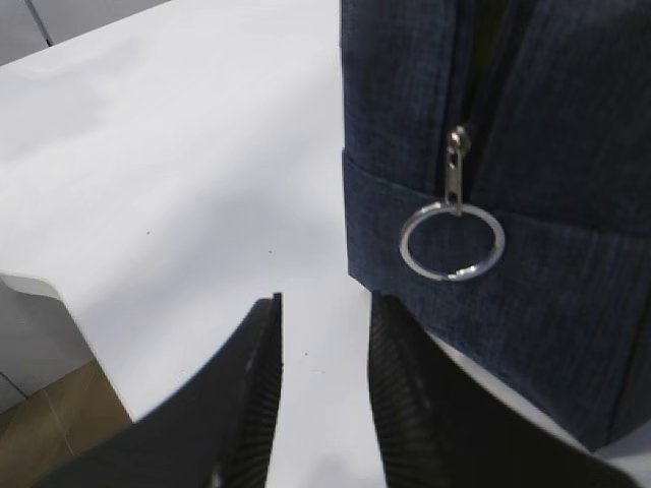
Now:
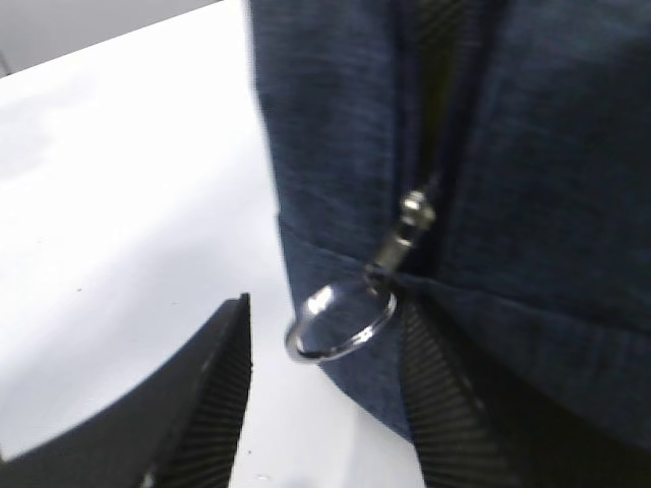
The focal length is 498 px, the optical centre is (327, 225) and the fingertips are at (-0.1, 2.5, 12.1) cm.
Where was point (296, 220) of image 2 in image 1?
[359, 153]
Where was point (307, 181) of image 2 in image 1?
[372, 121]
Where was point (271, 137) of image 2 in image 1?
[346, 85]
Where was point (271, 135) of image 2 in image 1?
[346, 83]
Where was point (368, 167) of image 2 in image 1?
[424, 109]
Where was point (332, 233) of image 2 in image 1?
[387, 164]
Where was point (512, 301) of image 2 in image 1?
[527, 217]
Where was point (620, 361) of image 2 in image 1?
[611, 258]
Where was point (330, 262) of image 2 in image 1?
[383, 189]
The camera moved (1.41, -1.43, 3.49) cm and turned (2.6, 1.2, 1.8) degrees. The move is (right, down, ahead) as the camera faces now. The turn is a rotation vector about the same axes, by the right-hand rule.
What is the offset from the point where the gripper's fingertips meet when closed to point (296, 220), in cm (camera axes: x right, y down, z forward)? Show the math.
Same point in image 1: (359, 153)
Lens distortion: small
Corrected for the turn = (359, 153) rotated by (-2.6, -1.2, -1.8) degrees = (346, 175)
Shift in x = 346 - 296 = 50 px
Pixels from centre = 346 - 327 = 19 px
Depth = (focal length * move right - pixels from centre * move ahead) / shift = (498 * 1.41 - 19 * 3.49) / 50 = (702.18 - 66.31) / 50 = 635.87 / 50 = 12.7 cm
Right of the camera = (x - centre x) * depth / focal length = (296 - 327) * 12.7 / 498 = -0.8 cm
Down from the camera = (y - centre y) * depth / focal length = (220 - 225) * 12.7 / 498 = -0.1 cm
Offset = (right, down, depth) - fingertips = (-0.8, -0.1, 12.7) - (-0.1, 2.5, 12.1) = (-0.7, -2.6, 0.6) cm
Between the fingers? no
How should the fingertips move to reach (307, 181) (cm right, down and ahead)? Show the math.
Same point in image 1: (372, 121)
Lens distortion: small
Corrected for the turn = (372, 121) rotated by (-2.6, -1.2, -1.8) degrees = (358, 143)
Shift in x = 358 - 307 = 51 px
Pixels from centre = 358 - 327 = 31 px
Depth = (focal length * move right - pixels from centre * move ahead) / shift = (498 * 1.41 - 31 * 3.49) / 51 = (702.18 - 108.19) / 51 = 593.99 / 51 = 11.6 cm
Right of the camera = (x - centre x) * depth / focal length = (307 - 327) * 11.6 / 498 = -0.5 cm
Down from the camera = (y - centre y) * depth / focal length = (181 - 225) * 11.6 / 498 = -1.0 cm
Offset = (right, down, depth) - fingertips = (-0.5, -1.0, 11.6) - (-0.1, 2.5, 12.1) = (-0.4, -3.5, -0.5) cm
Between the fingers? no
